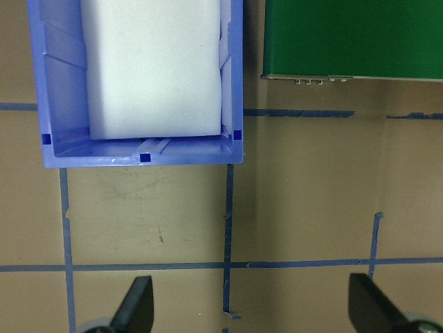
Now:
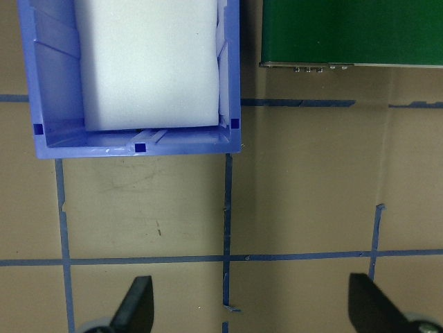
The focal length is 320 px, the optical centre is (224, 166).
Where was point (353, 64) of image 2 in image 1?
[352, 77]
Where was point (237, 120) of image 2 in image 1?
[239, 131]
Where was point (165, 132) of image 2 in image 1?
[168, 141]
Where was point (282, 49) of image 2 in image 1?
[284, 62]
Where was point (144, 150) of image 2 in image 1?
[149, 160]
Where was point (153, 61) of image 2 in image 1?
[157, 72]
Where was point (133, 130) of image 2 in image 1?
[137, 139]
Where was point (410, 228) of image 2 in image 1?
[408, 237]
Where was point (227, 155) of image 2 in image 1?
[229, 164]
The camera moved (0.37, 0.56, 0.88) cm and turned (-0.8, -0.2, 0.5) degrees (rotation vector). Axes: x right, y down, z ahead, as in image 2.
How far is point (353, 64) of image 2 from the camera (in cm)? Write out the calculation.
Same point in image 1: (352, 77)
Lens distortion: small
Without the rotation = (352, 77) rotated by (0.8, 0.2, -0.5) degrees = (353, 71)
Disparity in y = 71 - 64 = 7 px, too small to triangulate
Depth ≈ 39.1 cm
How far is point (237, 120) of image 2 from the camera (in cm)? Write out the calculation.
Same point in image 1: (239, 131)
Lens distortion: small
Without the rotation = (239, 131) rotated by (0.8, 0.2, -0.5) degrees = (240, 126)
Disparity in y = 126 - 120 = 6 px, too small to triangulate
Depth ≈ 32.6 cm
